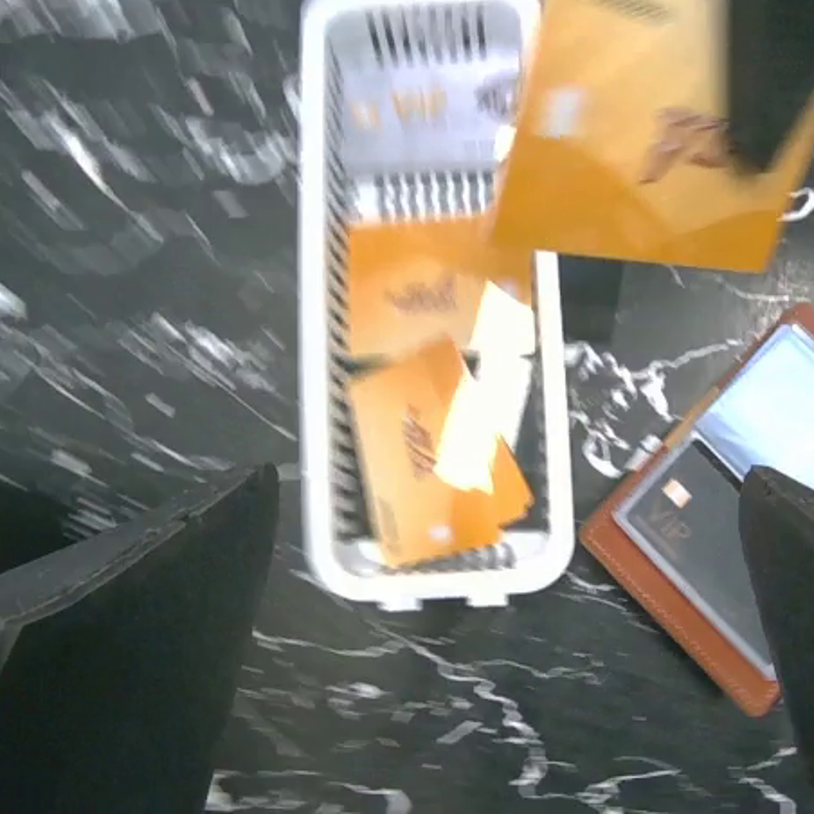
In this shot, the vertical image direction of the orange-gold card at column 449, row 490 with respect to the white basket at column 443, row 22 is down.
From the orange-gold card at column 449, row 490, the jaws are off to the right as seen in the photo.
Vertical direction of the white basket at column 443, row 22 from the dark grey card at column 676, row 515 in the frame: up
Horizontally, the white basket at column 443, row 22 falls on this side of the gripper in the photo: left
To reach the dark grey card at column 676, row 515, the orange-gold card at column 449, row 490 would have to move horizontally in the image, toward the right.
